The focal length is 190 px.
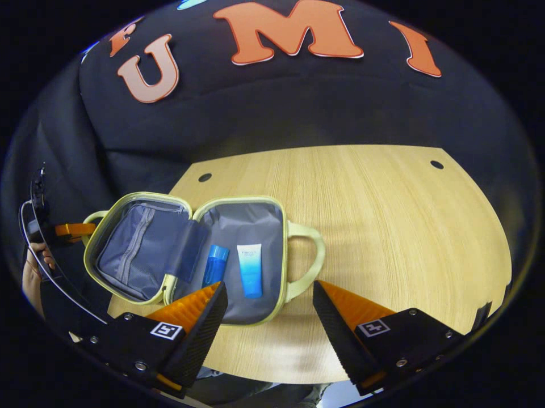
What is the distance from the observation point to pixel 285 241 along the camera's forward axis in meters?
0.291

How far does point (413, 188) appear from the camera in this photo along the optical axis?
15.54 inches

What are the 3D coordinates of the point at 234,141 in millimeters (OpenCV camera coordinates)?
(-133, -255, 609)

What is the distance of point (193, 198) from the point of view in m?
0.557

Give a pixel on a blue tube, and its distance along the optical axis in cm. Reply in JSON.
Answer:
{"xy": [250, 270], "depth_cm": 32.2}

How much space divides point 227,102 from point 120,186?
24.99 inches

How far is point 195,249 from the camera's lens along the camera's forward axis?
344mm

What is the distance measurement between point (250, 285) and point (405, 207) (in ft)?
1.336

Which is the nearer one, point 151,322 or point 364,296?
point 151,322

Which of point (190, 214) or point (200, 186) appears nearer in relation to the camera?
point (190, 214)

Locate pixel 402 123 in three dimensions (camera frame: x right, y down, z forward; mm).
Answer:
(445, -312, 438)

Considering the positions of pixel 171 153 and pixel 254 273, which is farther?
pixel 171 153

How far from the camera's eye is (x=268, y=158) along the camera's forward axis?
63.3 cm

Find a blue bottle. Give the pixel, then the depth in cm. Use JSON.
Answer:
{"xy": [214, 264], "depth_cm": 32.6}

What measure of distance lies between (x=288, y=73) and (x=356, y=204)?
43.7cm

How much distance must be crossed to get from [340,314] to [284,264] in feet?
0.583

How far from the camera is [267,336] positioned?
22.6 cm

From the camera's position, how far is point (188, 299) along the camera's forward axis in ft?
0.342

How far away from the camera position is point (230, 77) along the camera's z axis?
386 millimetres
